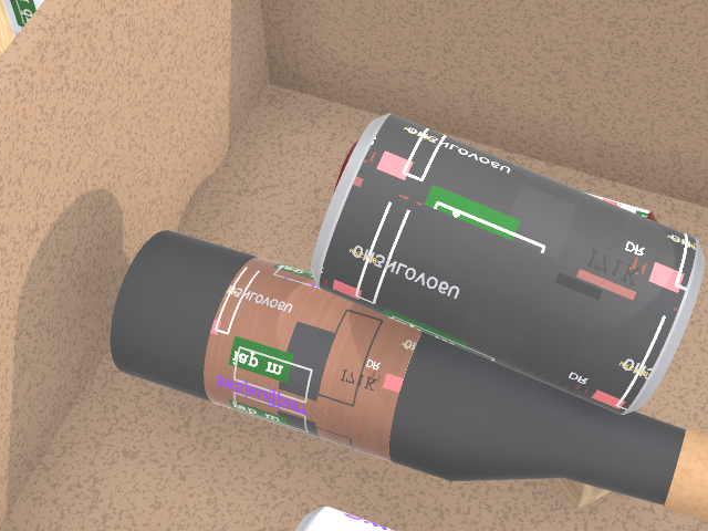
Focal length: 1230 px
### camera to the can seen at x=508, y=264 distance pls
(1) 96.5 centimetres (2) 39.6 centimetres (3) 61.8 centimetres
2

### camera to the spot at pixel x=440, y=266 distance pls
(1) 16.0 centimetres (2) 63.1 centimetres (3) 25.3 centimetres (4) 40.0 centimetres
4

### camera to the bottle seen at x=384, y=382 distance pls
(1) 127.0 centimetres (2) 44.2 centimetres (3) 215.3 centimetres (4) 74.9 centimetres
2

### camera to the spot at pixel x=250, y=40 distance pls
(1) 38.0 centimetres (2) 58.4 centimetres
2

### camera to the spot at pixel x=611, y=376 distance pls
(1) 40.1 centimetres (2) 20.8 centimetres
1

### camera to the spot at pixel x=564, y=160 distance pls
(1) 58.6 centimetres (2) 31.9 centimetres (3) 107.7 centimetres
1

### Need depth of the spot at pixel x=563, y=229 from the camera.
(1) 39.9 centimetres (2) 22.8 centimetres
1

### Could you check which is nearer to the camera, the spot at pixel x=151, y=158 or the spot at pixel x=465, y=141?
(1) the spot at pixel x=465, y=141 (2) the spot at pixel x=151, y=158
2

